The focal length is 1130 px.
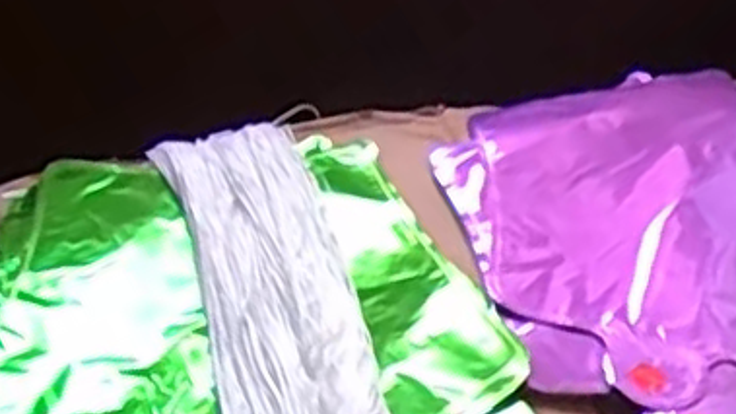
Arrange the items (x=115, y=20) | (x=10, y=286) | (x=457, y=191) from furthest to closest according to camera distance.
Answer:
(x=115, y=20) > (x=457, y=191) > (x=10, y=286)

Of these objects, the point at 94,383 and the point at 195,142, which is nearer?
the point at 94,383

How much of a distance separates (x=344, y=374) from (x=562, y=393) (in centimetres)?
9.9

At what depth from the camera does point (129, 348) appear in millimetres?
493

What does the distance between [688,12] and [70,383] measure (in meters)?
0.99

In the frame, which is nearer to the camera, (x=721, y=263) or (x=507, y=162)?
(x=721, y=263)

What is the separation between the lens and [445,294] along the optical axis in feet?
1.71

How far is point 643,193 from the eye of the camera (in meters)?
0.59

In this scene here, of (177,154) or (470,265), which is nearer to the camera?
(470,265)

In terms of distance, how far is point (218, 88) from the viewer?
1112 mm

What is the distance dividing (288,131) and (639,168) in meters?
0.19

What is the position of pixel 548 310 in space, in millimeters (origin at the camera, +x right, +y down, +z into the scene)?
(84, 48, 523)

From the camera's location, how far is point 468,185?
23.45 inches

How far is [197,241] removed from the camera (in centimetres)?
53.7

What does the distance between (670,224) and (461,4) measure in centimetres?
62.4

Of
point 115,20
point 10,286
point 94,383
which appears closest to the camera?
point 94,383

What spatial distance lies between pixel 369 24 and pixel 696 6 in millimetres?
409

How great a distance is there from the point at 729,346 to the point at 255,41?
0.66 m

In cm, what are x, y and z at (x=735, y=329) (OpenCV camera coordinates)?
(16.7, 5.6, 51.8)

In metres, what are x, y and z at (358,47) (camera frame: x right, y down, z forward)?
(-0.010, -0.159, 1.139)

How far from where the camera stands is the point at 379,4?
1.10 m

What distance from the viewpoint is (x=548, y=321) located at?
51.8 centimetres

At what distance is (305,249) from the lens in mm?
521
